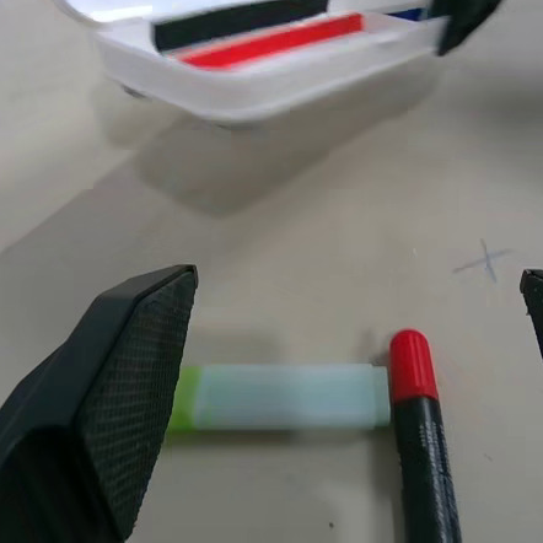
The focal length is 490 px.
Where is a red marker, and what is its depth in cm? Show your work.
Location: (429, 490)
Opposite edges: (396, 440), (444, 434)
Apparent size = √((444 - 396)² + (440 - 434)²) = 48 px
Actual size ≈ 1.6 cm
Depth = focal length × actual size / apparent size = 490 × 1.6 / 48 = 16.3 cm
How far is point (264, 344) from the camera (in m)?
0.203
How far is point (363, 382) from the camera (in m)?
0.177
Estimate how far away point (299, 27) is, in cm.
28.3
